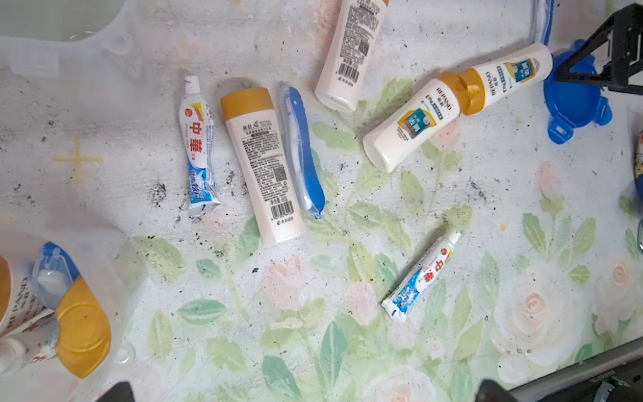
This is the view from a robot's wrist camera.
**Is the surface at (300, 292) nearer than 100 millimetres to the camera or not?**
No.

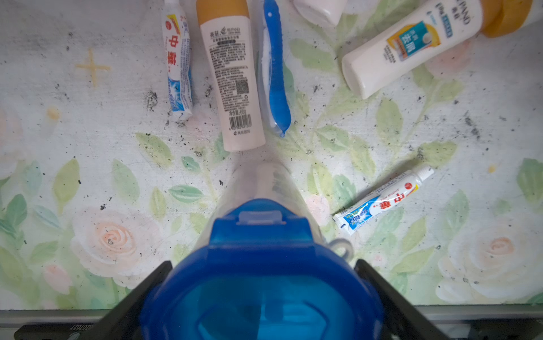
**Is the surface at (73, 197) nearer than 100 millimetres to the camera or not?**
No.

